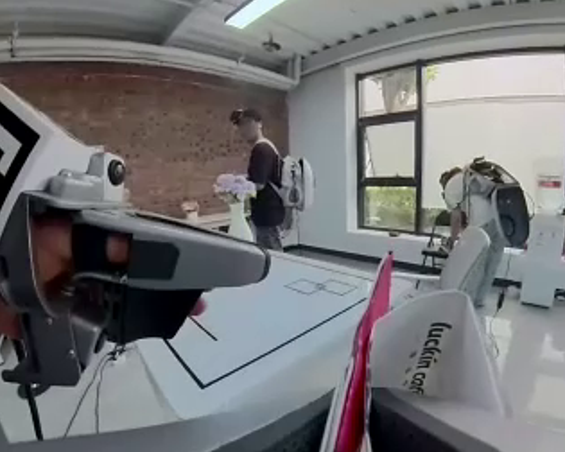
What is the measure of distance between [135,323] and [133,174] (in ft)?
10.801

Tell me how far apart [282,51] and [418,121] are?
2.085m

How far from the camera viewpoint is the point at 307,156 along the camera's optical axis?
4.065 m

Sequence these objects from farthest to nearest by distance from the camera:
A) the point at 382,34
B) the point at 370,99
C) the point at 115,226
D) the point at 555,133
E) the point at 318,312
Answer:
the point at 370,99 → the point at 382,34 → the point at 555,133 → the point at 318,312 → the point at 115,226

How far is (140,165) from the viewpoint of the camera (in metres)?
3.051

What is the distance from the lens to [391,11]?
233.1 cm

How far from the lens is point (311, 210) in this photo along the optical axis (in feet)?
13.643

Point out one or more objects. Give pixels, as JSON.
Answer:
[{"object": "packet", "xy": [434, 338]}]

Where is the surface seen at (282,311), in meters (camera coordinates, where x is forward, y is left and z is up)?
(0.588, 0.005, -0.187)

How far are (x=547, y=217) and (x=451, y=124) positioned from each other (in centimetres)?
161.8

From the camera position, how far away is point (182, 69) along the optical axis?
3.169m

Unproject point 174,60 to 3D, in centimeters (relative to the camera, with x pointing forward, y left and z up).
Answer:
(287.4, 126.3, 181.6)

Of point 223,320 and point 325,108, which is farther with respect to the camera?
point 325,108

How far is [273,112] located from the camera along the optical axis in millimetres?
4052

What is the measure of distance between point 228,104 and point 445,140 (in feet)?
9.142

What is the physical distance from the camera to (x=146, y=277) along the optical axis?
0.140m

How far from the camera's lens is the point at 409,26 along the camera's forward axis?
2.466 m

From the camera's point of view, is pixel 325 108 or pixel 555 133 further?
pixel 325 108
